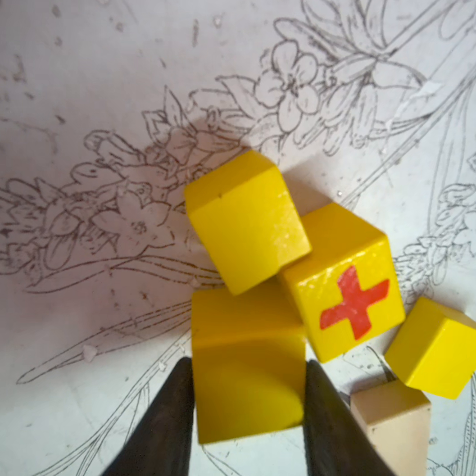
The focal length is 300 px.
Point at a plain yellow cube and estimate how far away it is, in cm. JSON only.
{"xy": [242, 213], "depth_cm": 7.4}
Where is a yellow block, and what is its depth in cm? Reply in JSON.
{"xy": [342, 284], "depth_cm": 8.1}
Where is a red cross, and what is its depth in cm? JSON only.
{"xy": [351, 310], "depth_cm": 8.4}
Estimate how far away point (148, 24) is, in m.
0.080
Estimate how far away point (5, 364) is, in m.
0.098
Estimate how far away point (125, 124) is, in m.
0.086
